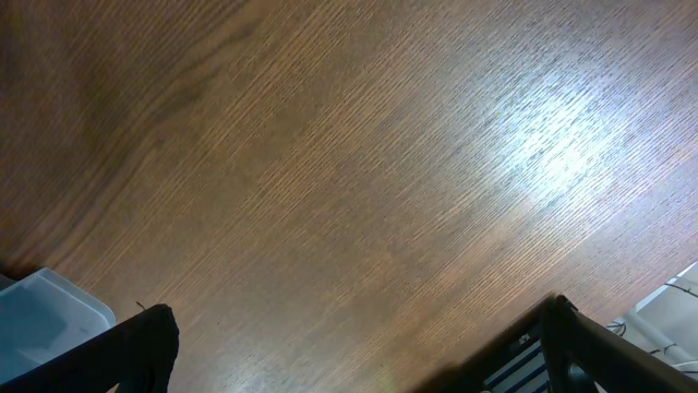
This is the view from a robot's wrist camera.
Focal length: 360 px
### What's the camera depth reading for the point at (368, 176)?
A. 11.5 centimeters
B. 17.2 centimeters
C. 25.7 centimeters
D. 38.3 centimeters
C

### Guess how far the point at (681, 205) is from the lens.
A. 3.6 centimeters
B. 28.1 centimeters
C. 14.2 centimeters
D. 7.1 centimeters
B

### The point at (303, 262) — depth?
A. 59.0 centimeters
B. 27.8 centimeters
C. 124.9 centimeters
D. 264.8 centimeters
B

### How far from the camera would you say the point at (31, 110) is?
A. 15.7 centimeters
B. 22.7 centimeters
B

### What's the distance between the point at (303, 262) and the point at (31, 110)?
A. 39.9 centimeters
B. 20.8 centimeters
B

